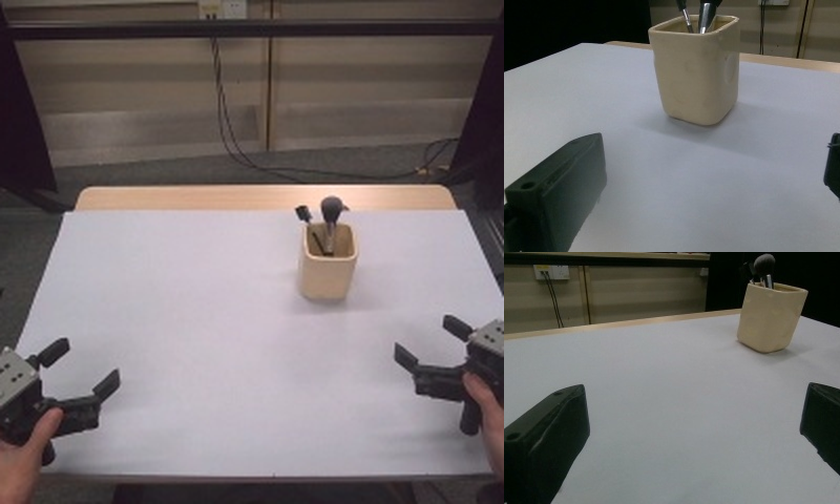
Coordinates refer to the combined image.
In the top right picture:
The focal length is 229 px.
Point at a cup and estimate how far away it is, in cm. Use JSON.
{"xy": [697, 67], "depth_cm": 22.4}
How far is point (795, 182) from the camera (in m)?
0.20
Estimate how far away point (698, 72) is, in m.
0.23
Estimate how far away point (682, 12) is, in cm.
27.8
